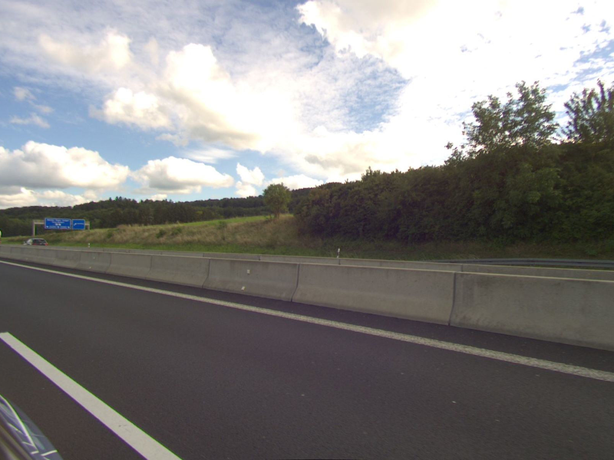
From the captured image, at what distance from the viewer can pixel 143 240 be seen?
58956 mm

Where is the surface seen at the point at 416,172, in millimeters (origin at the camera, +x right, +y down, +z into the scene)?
(8793, -4494, 30419)

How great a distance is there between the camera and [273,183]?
4415 centimetres

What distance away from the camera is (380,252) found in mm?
29220

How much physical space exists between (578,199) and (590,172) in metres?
1.80

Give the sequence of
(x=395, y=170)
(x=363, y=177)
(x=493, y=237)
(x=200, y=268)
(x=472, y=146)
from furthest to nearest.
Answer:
1. (x=363, y=177)
2. (x=395, y=170)
3. (x=472, y=146)
4. (x=493, y=237)
5. (x=200, y=268)

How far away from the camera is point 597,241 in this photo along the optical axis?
20885 millimetres

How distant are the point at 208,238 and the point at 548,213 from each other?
119 feet

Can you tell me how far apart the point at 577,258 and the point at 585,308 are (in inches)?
604

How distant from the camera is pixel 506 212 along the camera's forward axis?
22.4 metres

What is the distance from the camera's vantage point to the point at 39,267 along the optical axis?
19679 millimetres

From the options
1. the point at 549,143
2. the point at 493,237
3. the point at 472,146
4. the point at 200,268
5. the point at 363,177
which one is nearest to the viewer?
the point at 200,268

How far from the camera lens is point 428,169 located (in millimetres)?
28880

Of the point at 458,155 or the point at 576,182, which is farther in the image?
the point at 458,155

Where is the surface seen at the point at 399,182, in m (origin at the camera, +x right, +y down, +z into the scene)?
(7.65, -3.79, 31.18)

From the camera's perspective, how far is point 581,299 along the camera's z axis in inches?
192

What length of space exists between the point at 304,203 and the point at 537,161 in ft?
68.0

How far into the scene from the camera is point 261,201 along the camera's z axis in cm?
4315

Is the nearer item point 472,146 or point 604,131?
point 604,131

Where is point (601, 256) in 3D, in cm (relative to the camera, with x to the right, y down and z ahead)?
(1583, 139, 1994)

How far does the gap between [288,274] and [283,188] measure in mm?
35700

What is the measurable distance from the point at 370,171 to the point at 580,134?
1808 centimetres

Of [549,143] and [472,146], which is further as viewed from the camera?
[472,146]
